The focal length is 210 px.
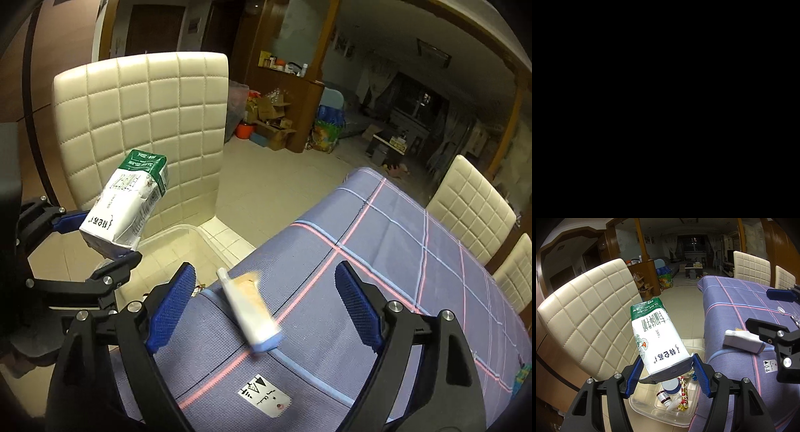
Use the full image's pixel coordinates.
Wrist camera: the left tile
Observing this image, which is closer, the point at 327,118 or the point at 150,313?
the point at 150,313

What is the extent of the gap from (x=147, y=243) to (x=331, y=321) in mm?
363

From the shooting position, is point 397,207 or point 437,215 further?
point 437,215

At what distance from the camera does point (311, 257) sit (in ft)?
0.823

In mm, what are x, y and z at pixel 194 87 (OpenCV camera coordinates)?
(-150, -267, 357)

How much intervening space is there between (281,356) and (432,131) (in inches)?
247.78

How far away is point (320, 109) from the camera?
2271mm

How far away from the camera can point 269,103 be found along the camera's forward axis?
1958mm

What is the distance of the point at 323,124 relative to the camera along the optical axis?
2307mm

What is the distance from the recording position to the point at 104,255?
14.0cm

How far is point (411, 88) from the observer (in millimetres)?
3662

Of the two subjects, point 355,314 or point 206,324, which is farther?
point 206,324

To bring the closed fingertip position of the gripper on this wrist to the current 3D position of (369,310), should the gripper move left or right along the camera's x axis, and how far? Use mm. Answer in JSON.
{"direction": "right", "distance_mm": 45}

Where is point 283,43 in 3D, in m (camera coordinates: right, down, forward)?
(0.217, -2.118, 1.894)

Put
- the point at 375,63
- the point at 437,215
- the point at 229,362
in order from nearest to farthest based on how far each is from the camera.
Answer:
the point at 229,362 < the point at 437,215 < the point at 375,63

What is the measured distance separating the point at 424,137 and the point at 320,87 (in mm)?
4449

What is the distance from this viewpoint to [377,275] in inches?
9.82

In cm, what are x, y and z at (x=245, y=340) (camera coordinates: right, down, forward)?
(-1.8, 11.5, 16.1)

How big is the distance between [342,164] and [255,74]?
158.9 cm

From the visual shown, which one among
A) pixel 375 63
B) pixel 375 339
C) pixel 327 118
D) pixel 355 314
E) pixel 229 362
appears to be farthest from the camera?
pixel 375 63

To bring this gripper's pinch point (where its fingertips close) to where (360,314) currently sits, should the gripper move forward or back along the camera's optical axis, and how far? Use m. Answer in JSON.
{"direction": "back", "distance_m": 0.048}

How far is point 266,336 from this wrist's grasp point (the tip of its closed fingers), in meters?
0.057

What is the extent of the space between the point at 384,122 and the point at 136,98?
20.061 feet

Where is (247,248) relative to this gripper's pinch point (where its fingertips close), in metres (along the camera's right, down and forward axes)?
(-0.058, 0.072, 0.501)

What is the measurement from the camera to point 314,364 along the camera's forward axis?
0.152m

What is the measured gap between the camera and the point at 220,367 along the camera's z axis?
0.136 meters

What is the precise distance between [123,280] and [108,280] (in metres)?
0.017
